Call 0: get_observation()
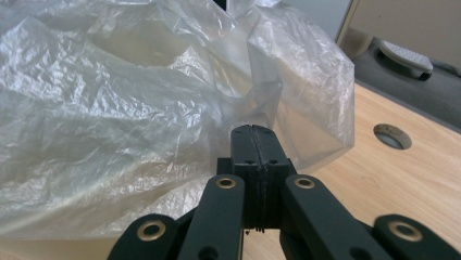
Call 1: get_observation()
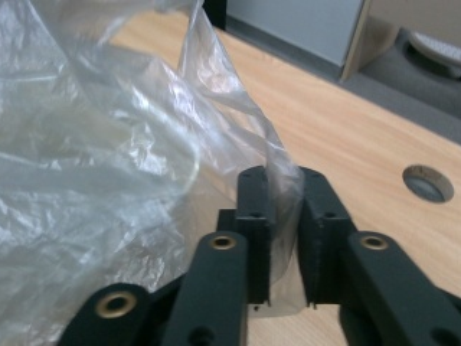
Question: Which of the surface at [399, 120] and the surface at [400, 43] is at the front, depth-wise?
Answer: surface at [399, 120]

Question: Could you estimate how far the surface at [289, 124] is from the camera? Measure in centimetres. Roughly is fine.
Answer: 35

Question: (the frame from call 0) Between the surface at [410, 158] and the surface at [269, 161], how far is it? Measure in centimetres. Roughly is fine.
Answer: 31

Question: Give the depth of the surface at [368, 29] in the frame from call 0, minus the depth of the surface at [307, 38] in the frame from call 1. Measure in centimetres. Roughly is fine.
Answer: -24

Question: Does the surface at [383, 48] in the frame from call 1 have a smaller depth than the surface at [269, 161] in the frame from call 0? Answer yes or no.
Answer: no

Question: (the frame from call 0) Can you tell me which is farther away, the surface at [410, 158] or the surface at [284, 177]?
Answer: surface at [410, 158]

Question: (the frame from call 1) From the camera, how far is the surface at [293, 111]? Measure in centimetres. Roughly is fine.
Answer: 36

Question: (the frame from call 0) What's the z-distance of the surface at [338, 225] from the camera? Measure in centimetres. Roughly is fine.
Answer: 5

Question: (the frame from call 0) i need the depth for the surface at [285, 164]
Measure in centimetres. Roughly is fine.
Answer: 8

